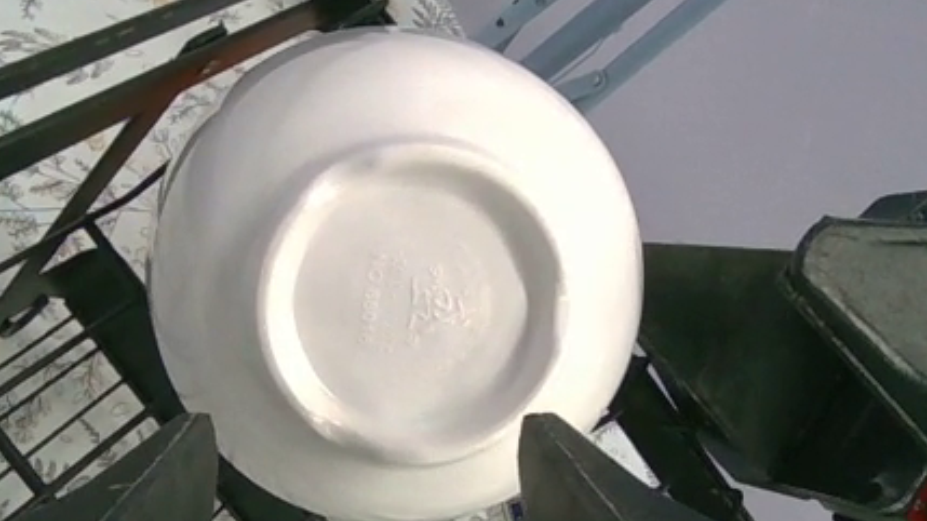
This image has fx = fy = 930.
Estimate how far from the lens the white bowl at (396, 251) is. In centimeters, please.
17.6 centimeters.
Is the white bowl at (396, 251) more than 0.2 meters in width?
No.
